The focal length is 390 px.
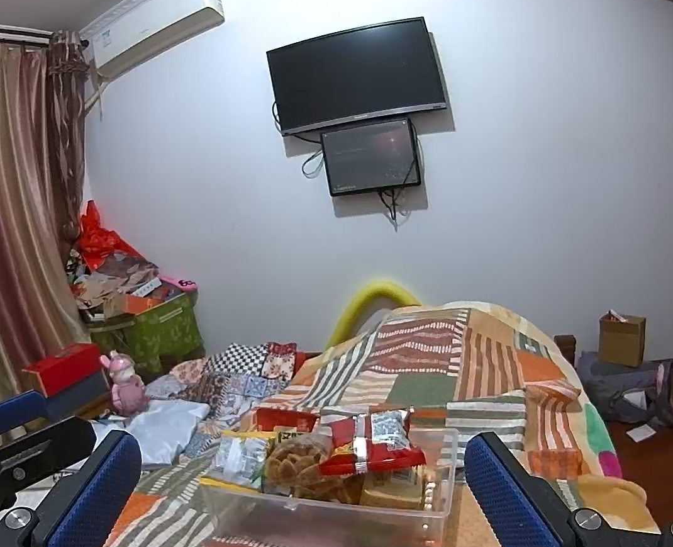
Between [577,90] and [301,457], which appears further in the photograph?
[577,90]

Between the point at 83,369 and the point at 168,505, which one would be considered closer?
the point at 168,505

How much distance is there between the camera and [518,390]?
0.514 meters

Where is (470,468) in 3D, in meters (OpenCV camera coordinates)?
(0.042, 0.057, 0.102)

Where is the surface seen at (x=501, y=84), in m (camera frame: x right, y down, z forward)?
(0.722, -0.836, 1.442)

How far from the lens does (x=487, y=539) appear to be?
0.985 feet

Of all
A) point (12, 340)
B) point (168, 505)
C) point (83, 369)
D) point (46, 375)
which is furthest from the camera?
point (12, 340)

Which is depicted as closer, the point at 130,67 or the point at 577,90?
the point at 577,90

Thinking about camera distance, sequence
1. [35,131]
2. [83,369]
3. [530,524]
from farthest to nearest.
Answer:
[35,131], [83,369], [530,524]

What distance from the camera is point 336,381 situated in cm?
74.1

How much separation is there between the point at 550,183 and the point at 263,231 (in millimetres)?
1348

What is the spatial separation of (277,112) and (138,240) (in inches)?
43.67

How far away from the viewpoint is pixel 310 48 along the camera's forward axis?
1546mm

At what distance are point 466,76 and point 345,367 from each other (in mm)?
1383

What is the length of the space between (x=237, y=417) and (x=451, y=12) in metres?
1.856

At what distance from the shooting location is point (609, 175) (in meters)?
1.385

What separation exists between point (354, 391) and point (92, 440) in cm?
57.2

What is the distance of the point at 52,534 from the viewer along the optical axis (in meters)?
0.052

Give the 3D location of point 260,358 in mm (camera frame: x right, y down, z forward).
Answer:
(-248, 277, 1238)

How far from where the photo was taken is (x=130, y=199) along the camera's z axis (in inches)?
79.61

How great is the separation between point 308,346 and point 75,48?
2.385 metres

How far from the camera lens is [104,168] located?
2029mm

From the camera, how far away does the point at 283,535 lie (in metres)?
0.325
